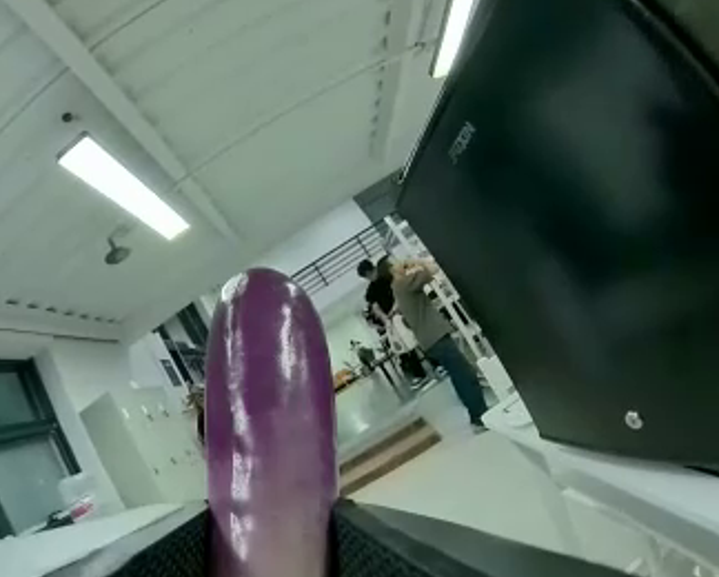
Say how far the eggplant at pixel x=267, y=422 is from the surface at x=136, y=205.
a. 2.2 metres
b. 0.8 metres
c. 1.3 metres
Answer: a
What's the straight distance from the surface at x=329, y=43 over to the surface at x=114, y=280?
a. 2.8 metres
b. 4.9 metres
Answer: a
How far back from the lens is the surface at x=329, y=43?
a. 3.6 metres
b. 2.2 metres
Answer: b
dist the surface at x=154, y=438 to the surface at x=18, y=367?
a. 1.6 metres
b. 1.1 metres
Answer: a
